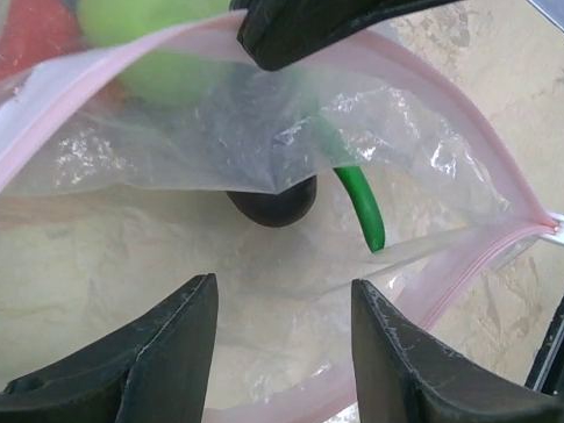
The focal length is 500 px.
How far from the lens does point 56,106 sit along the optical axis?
0.290 feet

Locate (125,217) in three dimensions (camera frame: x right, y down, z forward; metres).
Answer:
(-0.082, 0.003, 0.268)

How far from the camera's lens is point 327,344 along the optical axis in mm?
274

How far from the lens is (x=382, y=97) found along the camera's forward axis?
15.9cm

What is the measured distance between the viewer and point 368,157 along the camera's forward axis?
173mm

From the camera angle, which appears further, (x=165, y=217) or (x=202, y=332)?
(x=165, y=217)

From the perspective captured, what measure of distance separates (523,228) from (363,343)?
3.59 inches

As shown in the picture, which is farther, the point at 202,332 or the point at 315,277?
the point at 315,277

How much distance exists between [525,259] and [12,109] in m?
0.33

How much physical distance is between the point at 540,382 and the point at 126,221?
264mm

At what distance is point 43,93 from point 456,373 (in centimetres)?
8.5

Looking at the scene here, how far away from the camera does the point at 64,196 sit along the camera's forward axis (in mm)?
264

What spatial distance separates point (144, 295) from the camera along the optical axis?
0.26 m

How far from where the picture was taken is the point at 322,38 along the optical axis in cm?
10.4

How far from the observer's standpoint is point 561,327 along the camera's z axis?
32.2 centimetres

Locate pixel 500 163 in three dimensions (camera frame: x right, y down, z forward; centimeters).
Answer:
(7.5, -1.7, 16.8)

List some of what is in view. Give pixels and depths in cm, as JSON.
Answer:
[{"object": "dark eggplant", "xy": [273, 206], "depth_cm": 24.5}]

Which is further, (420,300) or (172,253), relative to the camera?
(172,253)
